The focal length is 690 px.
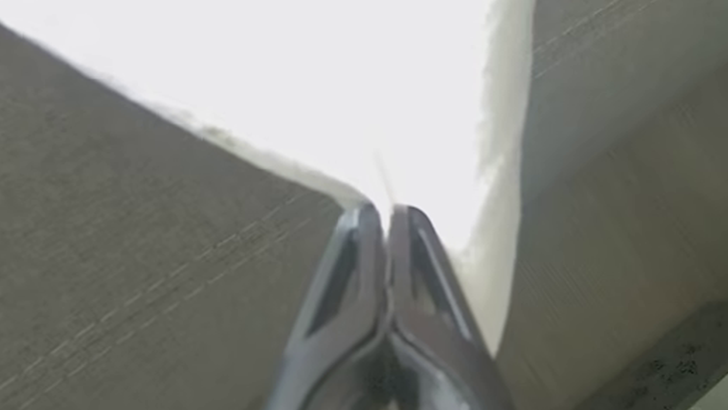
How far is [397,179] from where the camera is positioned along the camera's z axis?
11.9 cm

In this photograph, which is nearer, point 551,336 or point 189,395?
point 189,395

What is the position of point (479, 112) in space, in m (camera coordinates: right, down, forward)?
(0.021, -0.017, 0.122)

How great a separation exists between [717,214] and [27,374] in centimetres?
60.8

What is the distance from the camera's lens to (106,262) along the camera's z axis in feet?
0.550

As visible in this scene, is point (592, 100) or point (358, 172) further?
point (592, 100)

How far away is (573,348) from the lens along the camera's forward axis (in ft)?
1.910

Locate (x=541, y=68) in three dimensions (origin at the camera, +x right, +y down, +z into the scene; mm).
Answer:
(54, -42, 204)

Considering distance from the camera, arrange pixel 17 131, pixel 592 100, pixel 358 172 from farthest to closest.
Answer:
pixel 592 100 > pixel 17 131 > pixel 358 172

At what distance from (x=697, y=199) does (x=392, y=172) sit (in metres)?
0.584

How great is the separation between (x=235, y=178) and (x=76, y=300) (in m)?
0.047

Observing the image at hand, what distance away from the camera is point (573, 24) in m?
0.204

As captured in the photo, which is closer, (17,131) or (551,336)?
(17,131)

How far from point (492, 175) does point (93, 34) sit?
3.33 inches

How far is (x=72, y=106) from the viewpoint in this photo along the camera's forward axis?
15.9 centimetres

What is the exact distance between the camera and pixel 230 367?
18.8cm

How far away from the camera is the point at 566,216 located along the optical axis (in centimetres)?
59.5

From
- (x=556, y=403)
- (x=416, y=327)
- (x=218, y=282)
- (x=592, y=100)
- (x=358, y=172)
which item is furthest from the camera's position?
(x=556, y=403)

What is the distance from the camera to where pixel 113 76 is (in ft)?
0.446

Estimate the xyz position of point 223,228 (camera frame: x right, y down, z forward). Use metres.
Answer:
(-0.036, 0.006, 0.177)

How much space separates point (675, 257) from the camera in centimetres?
60.9

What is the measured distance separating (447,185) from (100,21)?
7.9 centimetres

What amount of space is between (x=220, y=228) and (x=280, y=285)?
2.3 centimetres
